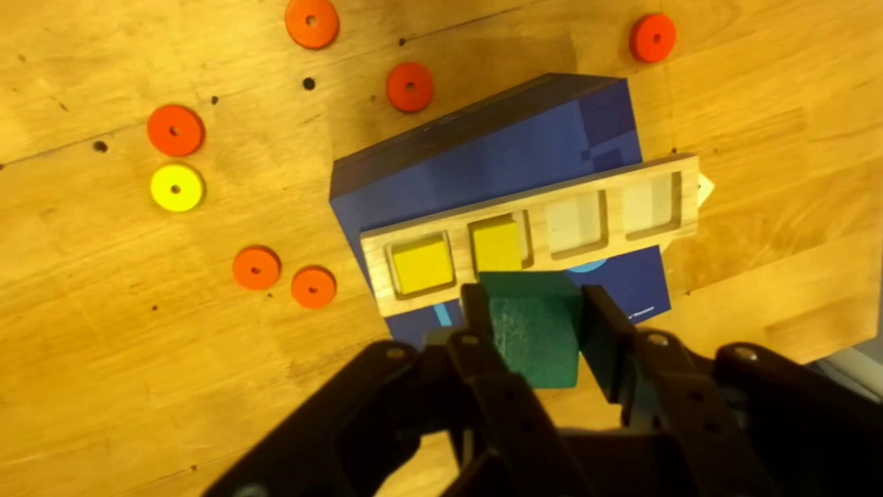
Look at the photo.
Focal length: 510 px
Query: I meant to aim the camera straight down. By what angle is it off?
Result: 23°
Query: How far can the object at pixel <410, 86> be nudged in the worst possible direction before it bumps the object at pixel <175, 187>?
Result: 6 inches
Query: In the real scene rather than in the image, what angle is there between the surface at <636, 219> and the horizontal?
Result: 5°
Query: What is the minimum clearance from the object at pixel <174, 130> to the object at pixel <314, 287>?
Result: 5 inches
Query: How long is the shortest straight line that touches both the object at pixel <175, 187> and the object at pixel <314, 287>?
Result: 4 inches
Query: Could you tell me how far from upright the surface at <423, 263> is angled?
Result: 88°
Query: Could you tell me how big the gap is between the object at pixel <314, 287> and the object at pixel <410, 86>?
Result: 6 inches
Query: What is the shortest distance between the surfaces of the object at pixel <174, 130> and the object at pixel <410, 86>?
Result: 5 inches
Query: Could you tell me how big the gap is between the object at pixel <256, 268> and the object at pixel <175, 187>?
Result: 2 inches
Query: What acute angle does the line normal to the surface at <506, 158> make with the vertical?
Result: 0°
